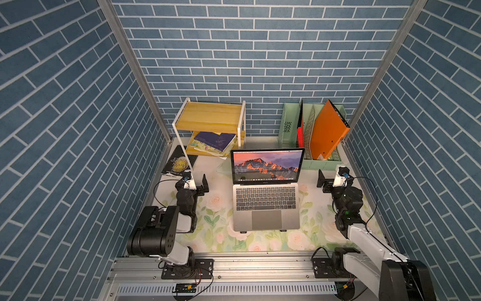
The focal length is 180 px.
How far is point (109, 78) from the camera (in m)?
0.745
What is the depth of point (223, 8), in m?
0.725
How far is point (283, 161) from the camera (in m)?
0.773
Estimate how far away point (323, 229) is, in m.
0.862
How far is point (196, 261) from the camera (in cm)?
76.4
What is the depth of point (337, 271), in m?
0.705
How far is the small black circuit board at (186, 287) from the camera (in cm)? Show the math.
Endpoints: (175, 287), (196, 287)
Actual size: about 8.2 cm
Size in the image = 196 - 175 = 21 px
Depth = focal length * actual size / size in the image = 180 * 8.2 / 21 = 70.3 cm
